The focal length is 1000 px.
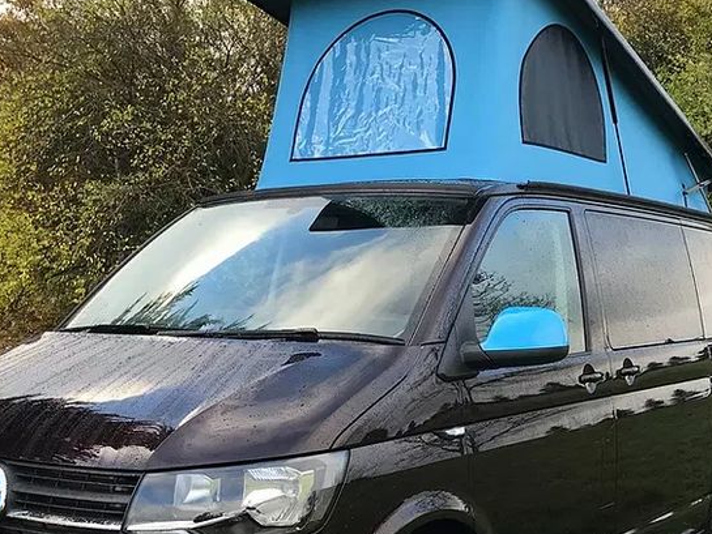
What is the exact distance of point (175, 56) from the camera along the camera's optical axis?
1396 cm

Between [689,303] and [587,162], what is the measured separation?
271 cm

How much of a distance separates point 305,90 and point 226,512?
5.45 m

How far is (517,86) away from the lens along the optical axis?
6684mm

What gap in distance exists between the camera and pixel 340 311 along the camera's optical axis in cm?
345

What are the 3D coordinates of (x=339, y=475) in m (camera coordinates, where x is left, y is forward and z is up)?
(0.05, 2.75, -0.58)

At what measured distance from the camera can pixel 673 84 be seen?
18.9 metres

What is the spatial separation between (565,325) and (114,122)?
1054 cm

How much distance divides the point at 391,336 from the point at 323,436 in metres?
0.58

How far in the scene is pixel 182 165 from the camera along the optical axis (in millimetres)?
13549

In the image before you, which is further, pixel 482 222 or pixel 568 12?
pixel 568 12

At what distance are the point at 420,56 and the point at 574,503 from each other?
4.08m

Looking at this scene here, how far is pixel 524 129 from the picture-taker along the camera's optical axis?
669cm

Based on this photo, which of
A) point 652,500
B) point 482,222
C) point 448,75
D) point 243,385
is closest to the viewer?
point 243,385

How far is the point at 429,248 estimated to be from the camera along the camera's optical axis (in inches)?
141

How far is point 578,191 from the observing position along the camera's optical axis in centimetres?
426

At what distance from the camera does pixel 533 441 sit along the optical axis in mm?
3515

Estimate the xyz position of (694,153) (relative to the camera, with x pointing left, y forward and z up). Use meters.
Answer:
(-3.38, 9.90, 1.14)

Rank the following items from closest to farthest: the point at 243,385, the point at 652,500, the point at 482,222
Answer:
the point at 243,385 < the point at 482,222 < the point at 652,500

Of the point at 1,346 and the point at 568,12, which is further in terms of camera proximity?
the point at 1,346

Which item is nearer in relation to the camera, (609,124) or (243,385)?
(243,385)

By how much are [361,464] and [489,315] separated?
2.95 feet

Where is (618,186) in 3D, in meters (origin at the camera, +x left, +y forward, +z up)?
(-2.13, 8.02, 0.65)
